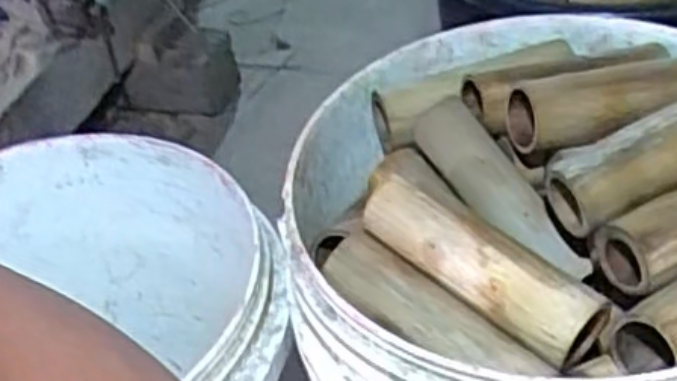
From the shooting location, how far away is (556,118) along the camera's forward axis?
0.706 meters

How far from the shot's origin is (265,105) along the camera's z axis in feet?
5.873

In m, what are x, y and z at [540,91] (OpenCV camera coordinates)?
(0.153, -0.075, 0.701)

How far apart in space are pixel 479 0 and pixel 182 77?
0.864 m

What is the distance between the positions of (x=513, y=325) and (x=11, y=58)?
1115 mm

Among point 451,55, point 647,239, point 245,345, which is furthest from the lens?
point 451,55

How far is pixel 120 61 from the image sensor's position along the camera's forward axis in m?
1.589

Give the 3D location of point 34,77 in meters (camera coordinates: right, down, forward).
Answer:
(-0.475, -0.176, 1.480)

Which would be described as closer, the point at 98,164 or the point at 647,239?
the point at 647,239

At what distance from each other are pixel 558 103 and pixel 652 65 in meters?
0.092

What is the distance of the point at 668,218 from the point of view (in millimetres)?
577

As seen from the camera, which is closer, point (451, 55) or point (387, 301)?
point (387, 301)

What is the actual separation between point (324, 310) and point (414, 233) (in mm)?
83

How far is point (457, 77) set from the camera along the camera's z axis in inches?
30.95

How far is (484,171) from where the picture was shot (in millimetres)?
706

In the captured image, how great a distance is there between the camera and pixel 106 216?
967mm

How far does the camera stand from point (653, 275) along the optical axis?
22.55 inches

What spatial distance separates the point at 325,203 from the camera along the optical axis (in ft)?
2.648

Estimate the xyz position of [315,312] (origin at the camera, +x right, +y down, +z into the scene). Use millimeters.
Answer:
(-16, 85, 647)

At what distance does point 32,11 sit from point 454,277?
1045mm

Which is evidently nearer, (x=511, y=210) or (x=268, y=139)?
(x=511, y=210)

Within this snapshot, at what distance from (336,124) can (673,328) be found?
0.359m

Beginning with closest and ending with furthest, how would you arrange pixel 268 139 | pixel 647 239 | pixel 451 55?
pixel 647 239
pixel 451 55
pixel 268 139
